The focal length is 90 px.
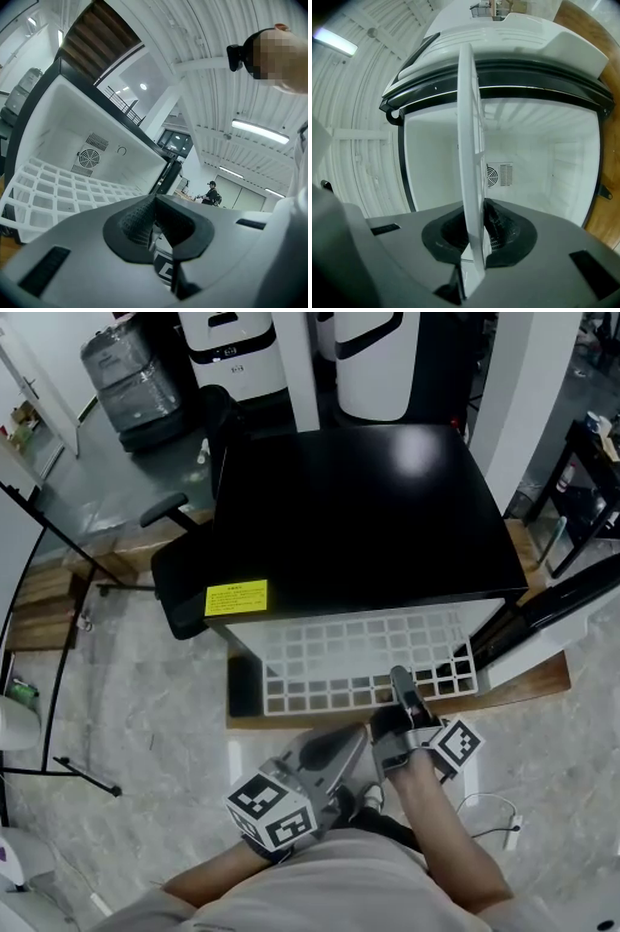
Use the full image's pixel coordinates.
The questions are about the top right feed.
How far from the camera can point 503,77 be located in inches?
3.28

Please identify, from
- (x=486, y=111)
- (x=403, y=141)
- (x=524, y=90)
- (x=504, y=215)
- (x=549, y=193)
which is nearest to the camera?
(x=504, y=215)

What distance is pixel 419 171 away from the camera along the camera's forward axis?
19.8 cm

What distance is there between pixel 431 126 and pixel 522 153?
313mm

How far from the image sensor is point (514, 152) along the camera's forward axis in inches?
12.01

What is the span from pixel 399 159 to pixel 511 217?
0.715 ft

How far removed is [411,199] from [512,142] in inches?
13.79

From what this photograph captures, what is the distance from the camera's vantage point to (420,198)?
0.190 meters

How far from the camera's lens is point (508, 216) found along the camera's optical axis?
6.2 cm

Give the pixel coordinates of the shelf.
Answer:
(469,150)

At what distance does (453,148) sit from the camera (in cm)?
35.6

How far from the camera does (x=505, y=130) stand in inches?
10.19

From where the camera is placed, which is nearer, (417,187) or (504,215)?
(504,215)

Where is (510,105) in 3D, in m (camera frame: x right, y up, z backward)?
(0.066, 0.075, -0.119)

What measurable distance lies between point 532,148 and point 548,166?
101mm

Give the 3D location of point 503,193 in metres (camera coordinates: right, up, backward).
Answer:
(0.146, -0.159, -0.325)

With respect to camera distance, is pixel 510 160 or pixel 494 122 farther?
pixel 510 160

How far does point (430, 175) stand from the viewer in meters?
0.234
